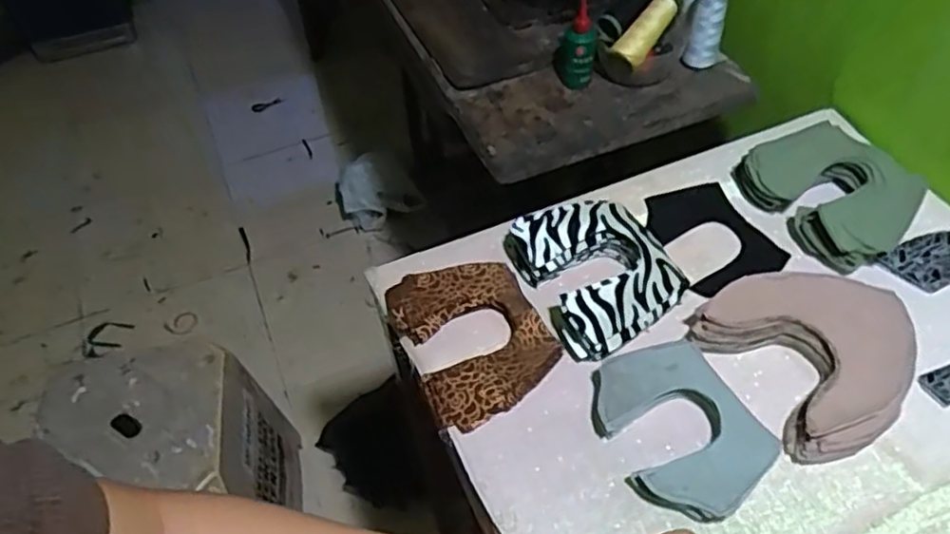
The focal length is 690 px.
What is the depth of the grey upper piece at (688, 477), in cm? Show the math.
Endpoints: (605, 360), (737, 509)
True span ≈ 17.2 cm
Apparent span = √((737 - 605)² + (509 - 360)²) = 199 px
Depth = focal length · true span / apparent span = 690 · 17.2 / 199 = 59.6 cm
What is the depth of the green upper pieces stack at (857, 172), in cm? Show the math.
Endpoints: (754, 146), (897, 244)
True span ≈ 18.8 cm
Apparent span = √((897 - 754)² + (244 - 146)²) = 173 px
Depth = focal length · true span / apparent span = 690 · 18.8 / 173 = 75.0 cm
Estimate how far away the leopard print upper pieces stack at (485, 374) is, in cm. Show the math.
Endpoints: (411, 273), (484, 423)
True span ≈ 16.3 cm
Apparent span = √((484 - 411)² + (423 - 273)²) = 167 px
Depth = focal length · true span / apparent span = 690 · 16.3 / 167 = 67.3 cm
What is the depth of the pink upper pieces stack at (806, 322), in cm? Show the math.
Endpoints: (688, 337), (916, 339)
True span ≈ 21.3 cm
Apparent span = √((916 - 688)² + (339 - 337)²) = 228 px
Depth = focal length · true span / apparent span = 690 · 21.3 / 228 = 64.5 cm
